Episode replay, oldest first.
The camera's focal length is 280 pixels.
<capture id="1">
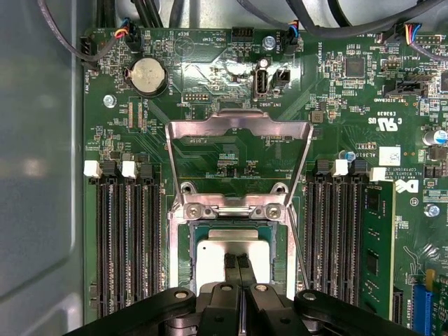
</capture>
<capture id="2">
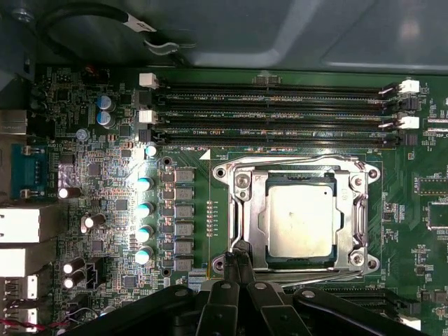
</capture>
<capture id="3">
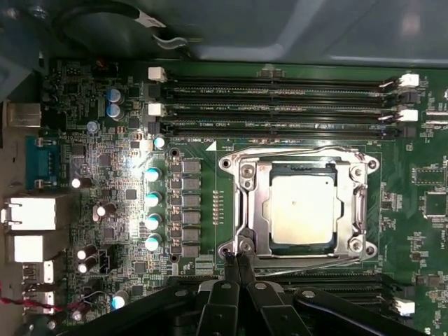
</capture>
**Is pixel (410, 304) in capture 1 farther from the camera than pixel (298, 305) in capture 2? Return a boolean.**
True

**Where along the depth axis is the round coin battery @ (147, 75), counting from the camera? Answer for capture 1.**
16.1 centimeters.

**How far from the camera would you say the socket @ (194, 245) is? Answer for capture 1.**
16.4 centimeters.

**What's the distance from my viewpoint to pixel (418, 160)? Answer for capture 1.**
16.9 centimeters.

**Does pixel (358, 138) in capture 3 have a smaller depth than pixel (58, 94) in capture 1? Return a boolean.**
False

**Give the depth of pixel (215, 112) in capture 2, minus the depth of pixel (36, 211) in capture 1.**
3.9 centimeters.

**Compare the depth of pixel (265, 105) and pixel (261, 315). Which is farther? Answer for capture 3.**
Pixel (265, 105).

